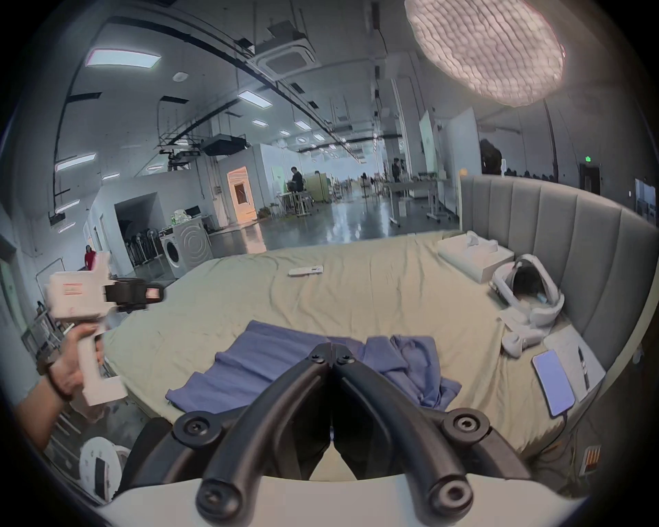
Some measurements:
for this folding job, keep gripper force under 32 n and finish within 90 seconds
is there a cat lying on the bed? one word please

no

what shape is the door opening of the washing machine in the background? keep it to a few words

round, like a circle

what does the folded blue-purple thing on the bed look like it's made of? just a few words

soft fabric

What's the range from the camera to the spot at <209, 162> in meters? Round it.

approx. 6.2 metres

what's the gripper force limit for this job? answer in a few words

under 32 n

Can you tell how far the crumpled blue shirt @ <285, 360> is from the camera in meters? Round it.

approx. 0.4 metres

